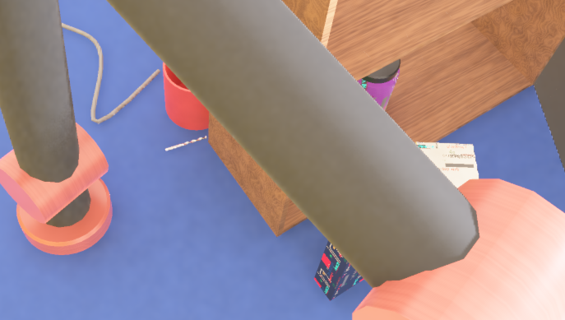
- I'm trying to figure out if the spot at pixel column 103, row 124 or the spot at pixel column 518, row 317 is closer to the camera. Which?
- the spot at pixel column 518, row 317
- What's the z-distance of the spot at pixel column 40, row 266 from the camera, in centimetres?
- ~92.5cm
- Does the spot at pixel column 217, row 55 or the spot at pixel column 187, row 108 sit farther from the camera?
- the spot at pixel column 187, row 108
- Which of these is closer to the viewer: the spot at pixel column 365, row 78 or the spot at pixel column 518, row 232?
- the spot at pixel column 518, row 232
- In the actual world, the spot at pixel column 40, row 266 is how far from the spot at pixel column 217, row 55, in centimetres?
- ~66.5cm
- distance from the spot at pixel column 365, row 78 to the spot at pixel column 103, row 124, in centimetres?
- ~38.0cm
